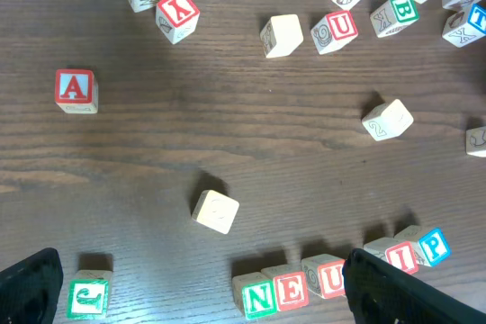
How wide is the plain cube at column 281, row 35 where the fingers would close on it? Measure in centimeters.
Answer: 4 cm
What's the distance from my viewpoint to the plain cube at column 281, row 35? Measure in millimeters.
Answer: 288 mm
